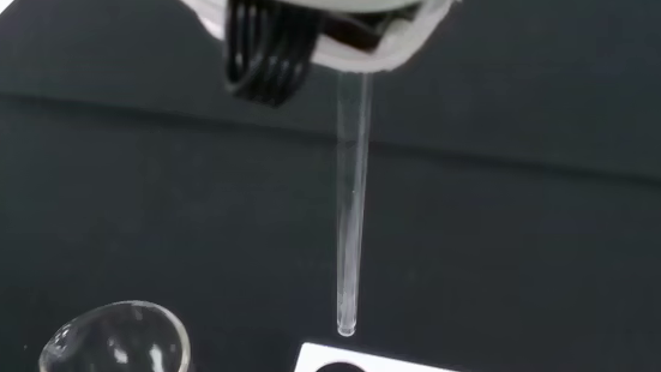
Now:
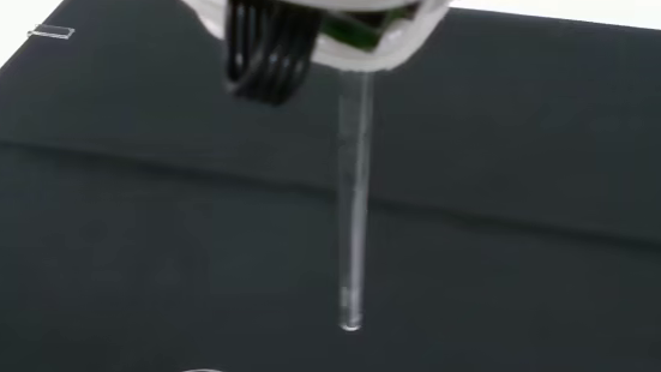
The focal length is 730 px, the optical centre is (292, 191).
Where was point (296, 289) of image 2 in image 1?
[266, 232]
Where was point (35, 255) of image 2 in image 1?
[7, 201]
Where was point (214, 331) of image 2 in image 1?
[178, 274]
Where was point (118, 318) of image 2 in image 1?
[83, 262]
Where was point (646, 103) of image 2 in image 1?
[657, 37]
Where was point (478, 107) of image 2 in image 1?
[474, 46]
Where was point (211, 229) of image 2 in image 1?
[185, 175]
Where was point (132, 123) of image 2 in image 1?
[115, 72]
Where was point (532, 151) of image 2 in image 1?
[528, 90]
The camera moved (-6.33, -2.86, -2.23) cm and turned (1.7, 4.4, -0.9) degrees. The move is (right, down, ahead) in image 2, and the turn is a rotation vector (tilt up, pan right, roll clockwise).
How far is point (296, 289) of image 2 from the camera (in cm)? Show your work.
Same point in image 1: (266, 232)
Lens distortion: small
Without the rotation = (266, 232) rotated by (-1.7, -4.4, 0.9) degrees = (209, 253)
Disparity in x = 209 − 296 = -87 px
Pixels from centre = 209 − 292 = -83 px
Depth = (focal length × move right − pixels from centre × move ahead) ÷ disparity = (730 × (-6.33) − (-83) × (-2.23)) ÷ (-87) = (-4620.9 − 185.09) ÷ (-87) = -4805.99 ÷ (-87) = 55.2 cm
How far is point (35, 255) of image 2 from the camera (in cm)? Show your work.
Same point in image 1: (7, 201)
Lens distortion: small
Without the rotation = (7, 201) rotated by (-1.7, -4.4, 0.9) degrees = (-60, 218)
Disparity in x = -60 − 35 = -95 px
Pixels from centre = -60 − 292 = -352 px
Depth = (focal length × move right − pixels from centre × move ahead) ÷ disparity = (730 × (-6.33) − (-352) × (-2.23)) ÷ (-95) = (-4620.9 − 784.96) ÷ (-95) = -5405.86 ÷ (-95) = 56.9 cm
